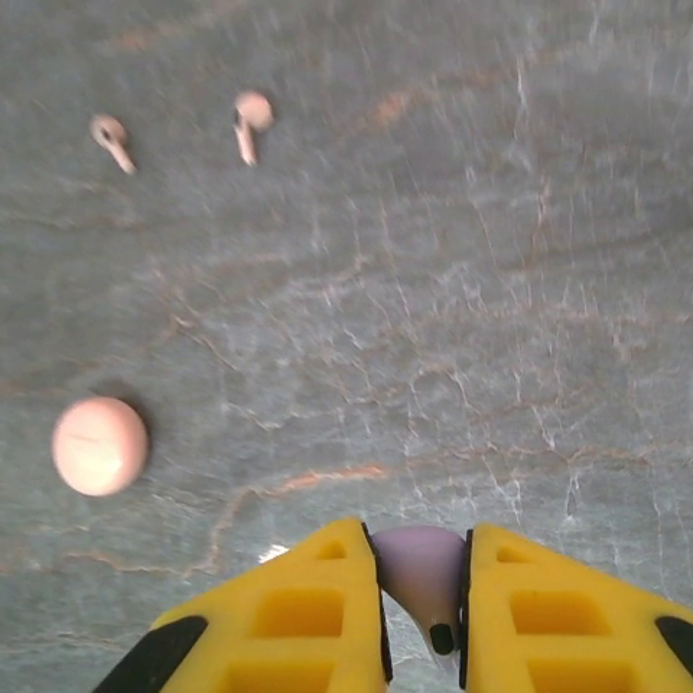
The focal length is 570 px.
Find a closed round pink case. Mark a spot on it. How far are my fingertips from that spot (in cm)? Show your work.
Where the fingertips would meet: at (431, 554), depth ≈ 9.3 cm
Closed round pink case: at (100, 445), depth ≈ 27.6 cm
Ahead = object depth - fingertip depth = 27.6 - 9.3 = 18.3 cm
Right of the fingertips ≈ -16.2 cm
Down from the fingertips ≈ 1.6 cm
Distance = √(ahead² + right² + down²) = √(18.3² + (-16.2)² + 1.6²) = 24.5 cm
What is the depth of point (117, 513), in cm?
29.4
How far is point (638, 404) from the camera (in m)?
0.23
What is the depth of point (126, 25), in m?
0.31
